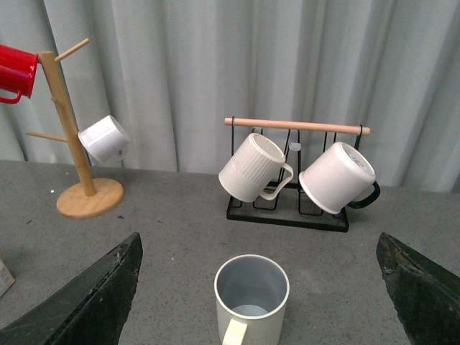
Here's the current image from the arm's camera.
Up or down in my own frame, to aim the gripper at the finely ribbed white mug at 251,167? down
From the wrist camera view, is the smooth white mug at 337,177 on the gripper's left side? nope
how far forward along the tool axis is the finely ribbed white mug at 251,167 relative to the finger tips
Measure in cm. 33.7
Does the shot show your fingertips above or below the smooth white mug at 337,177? below
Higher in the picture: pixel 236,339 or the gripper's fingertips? the gripper's fingertips
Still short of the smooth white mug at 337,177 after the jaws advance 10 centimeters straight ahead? yep
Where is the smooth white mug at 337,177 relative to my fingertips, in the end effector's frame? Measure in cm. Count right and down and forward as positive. [15.6, 15.3, 30.5]
